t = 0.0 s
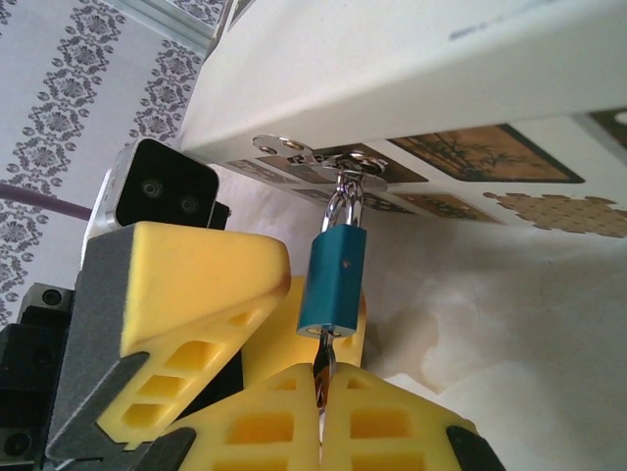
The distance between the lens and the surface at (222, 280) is 0.09 m.
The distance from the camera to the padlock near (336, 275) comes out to 0.09 m.
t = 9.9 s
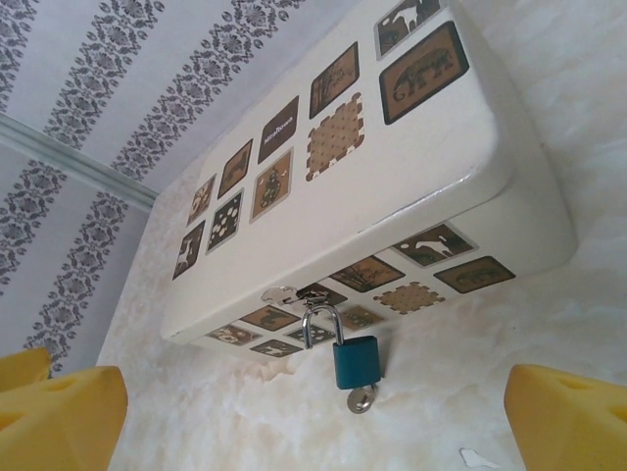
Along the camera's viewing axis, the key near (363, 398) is 0.22 m out.
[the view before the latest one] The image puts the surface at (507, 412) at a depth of 0.10 m.
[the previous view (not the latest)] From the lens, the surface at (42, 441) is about 0.11 m away.
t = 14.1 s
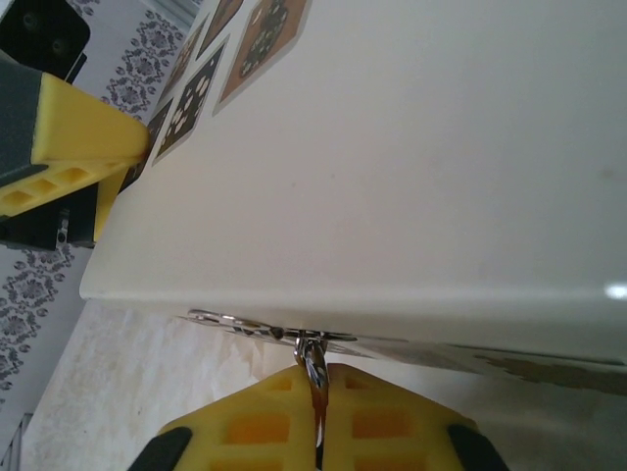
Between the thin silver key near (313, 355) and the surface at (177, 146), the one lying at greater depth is the surface at (177, 146).
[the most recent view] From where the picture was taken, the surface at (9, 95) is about 0.13 m away.
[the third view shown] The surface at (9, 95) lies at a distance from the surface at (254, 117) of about 0.11 m.
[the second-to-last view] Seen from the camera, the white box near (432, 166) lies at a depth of 0.14 m.
